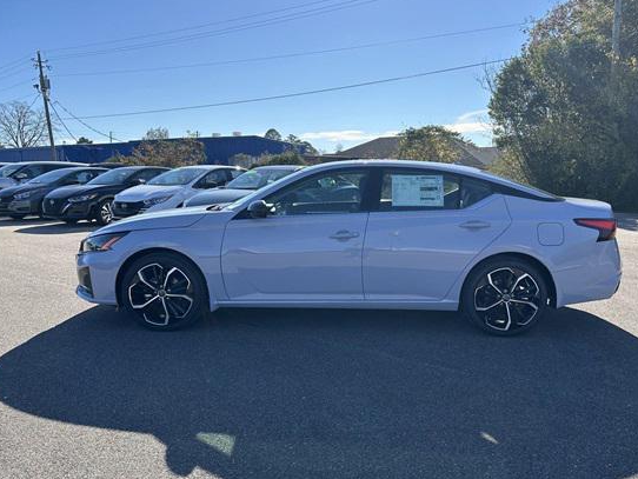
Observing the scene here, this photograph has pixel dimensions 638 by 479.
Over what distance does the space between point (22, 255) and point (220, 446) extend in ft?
24.4

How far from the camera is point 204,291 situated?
4844mm

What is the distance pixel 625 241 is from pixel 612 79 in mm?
9630

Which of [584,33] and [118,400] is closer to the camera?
[118,400]

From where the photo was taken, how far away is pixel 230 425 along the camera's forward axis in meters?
3.23

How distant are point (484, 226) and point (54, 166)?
16373 millimetres

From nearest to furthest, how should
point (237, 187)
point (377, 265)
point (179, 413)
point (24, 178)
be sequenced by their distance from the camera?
point (179, 413), point (377, 265), point (237, 187), point (24, 178)

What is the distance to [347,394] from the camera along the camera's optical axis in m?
3.60

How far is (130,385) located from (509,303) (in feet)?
10.3

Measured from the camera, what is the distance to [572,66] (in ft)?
59.2

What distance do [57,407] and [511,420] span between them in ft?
9.45

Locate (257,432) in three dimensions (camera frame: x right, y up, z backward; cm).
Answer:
(-36, -114, -314)

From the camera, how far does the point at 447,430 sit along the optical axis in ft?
10.2

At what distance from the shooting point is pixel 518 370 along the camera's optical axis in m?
3.94

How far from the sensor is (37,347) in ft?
15.1

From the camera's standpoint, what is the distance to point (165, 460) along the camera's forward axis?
2.87m

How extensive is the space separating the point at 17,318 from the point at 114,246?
1497mm

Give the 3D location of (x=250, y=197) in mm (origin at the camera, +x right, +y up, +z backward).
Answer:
(-630, 387, -4967)

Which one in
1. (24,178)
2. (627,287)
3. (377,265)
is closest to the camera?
(377,265)

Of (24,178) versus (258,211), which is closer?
(258,211)

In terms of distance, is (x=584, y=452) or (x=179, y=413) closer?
(x=584, y=452)

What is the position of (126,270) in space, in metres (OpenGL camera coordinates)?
(-1.75, -0.28, -4.96)

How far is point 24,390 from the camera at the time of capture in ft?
12.4
